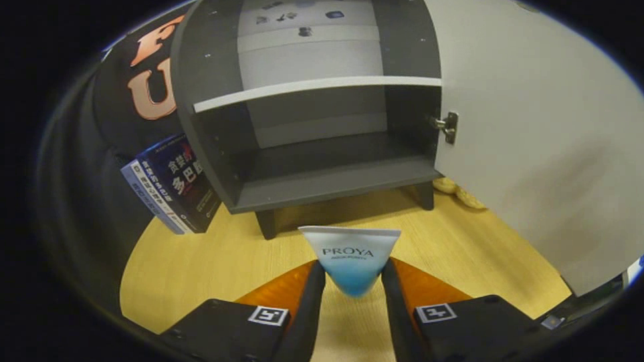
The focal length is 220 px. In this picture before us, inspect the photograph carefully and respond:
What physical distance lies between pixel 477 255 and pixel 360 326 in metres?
0.234

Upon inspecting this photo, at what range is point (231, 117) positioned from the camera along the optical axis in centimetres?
40.2

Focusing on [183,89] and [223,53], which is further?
[223,53]

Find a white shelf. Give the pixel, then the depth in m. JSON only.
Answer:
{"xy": [320, 84], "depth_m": 0.276}

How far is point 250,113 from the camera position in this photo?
0.527 metres

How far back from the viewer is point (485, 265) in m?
0.257

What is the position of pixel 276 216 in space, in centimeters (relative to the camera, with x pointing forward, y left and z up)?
(48.9, 10.6, -9.2)

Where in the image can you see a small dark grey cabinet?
(294, 93)

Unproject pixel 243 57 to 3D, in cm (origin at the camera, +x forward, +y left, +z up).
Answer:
(44.0, 21.0, 35.4)

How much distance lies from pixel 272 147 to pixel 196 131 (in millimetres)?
319

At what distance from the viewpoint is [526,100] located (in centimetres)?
13.5

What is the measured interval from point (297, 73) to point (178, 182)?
40.7 cm

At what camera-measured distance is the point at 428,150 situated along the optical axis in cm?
39.8

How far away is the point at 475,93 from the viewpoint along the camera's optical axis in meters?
0.212

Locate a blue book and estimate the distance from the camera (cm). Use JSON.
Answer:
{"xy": [173, 184], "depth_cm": 40.2}

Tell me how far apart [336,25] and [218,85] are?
1.105 feet

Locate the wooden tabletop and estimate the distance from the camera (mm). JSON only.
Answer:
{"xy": [214, 268], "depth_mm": 366}

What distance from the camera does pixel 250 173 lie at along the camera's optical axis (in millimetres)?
445

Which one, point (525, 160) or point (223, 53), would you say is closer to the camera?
point (525, 160)

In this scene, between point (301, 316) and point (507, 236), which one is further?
point (507, 236)

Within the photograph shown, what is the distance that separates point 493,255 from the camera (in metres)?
0.268
